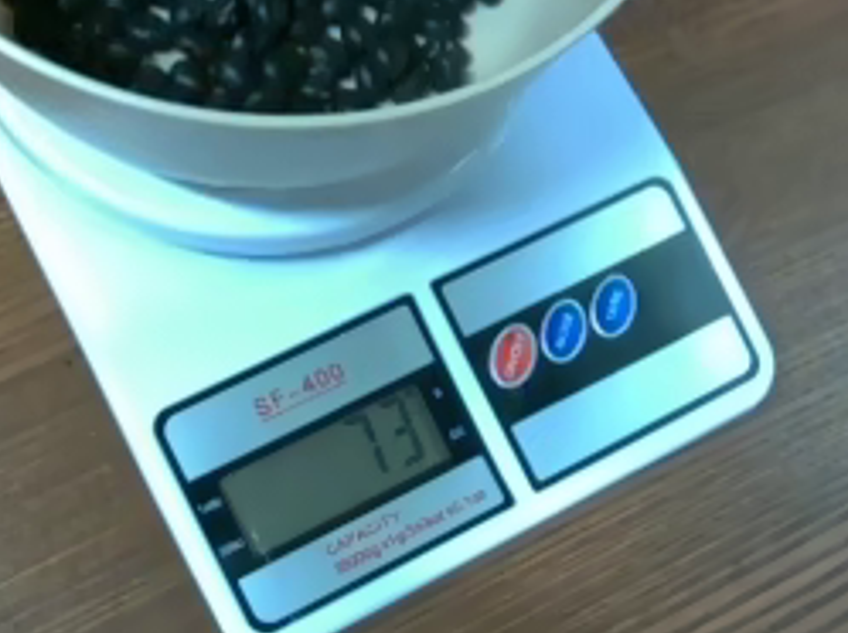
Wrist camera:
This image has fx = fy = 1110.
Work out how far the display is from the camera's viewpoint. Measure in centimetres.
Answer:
25.2 cm
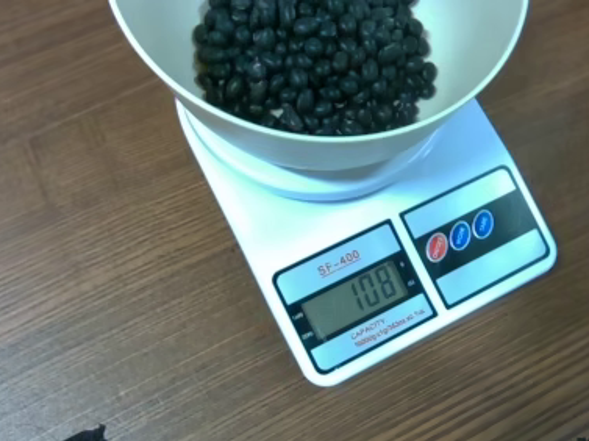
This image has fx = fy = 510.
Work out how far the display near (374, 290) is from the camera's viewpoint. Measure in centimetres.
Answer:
25.5 cm
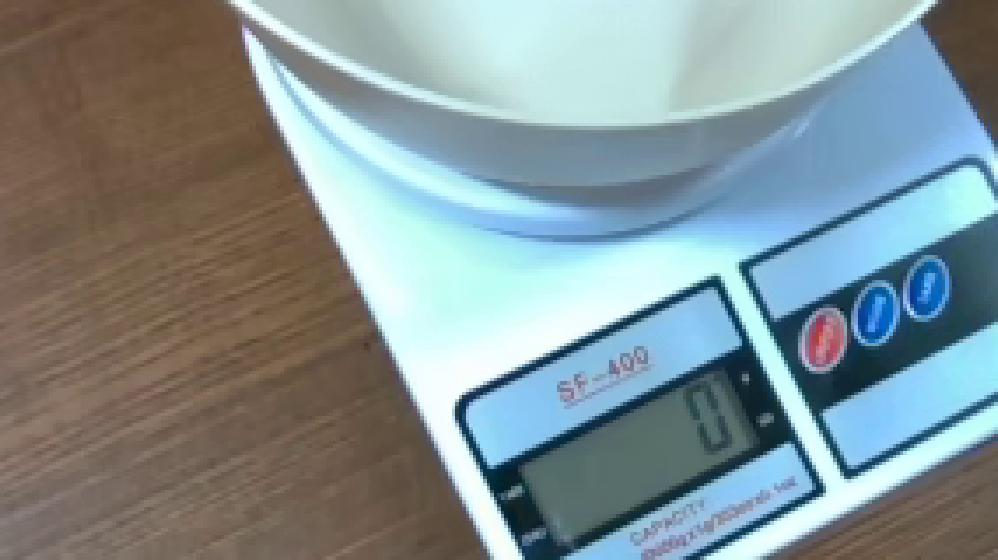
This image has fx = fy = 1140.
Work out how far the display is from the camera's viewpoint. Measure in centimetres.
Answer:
25.5 cm
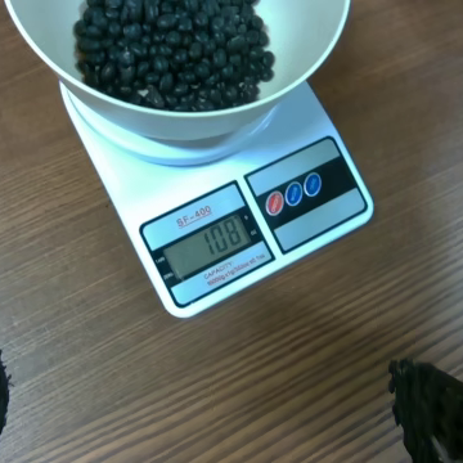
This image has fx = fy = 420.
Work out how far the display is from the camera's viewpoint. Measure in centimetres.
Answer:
25.5 cm
